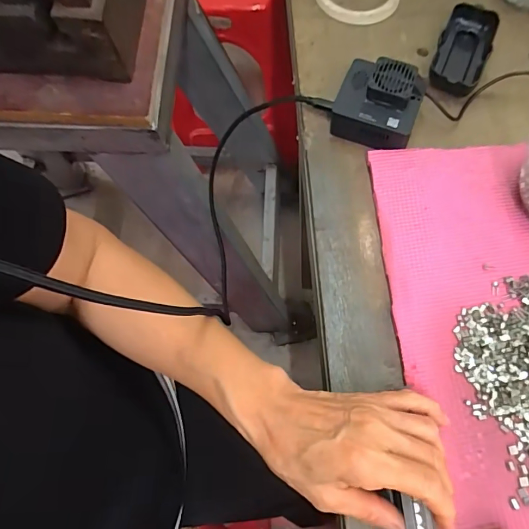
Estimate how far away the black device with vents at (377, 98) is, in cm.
40.2
